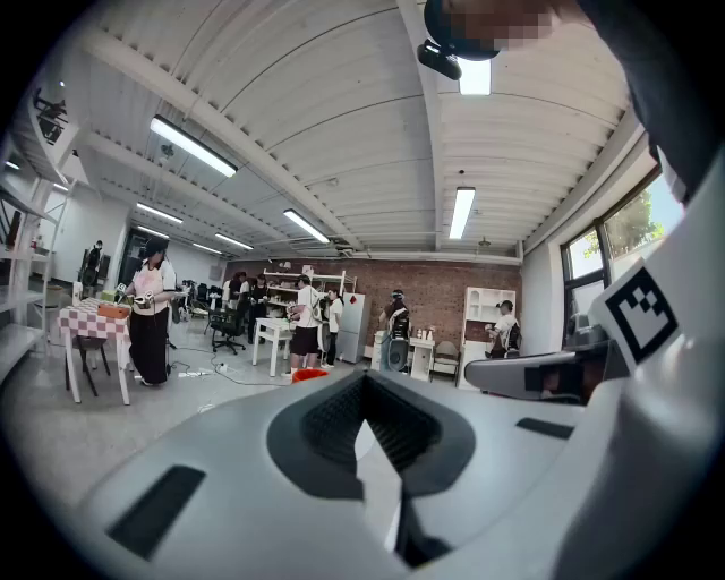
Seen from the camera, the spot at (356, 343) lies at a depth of 3.34 m.
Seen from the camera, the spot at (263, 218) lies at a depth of 3.24 m.
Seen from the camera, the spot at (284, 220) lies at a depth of 3.32 m.
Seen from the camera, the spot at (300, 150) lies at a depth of 1.52 m.
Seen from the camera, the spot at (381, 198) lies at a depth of 2.32 m.
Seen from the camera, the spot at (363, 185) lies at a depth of 2.07 m.
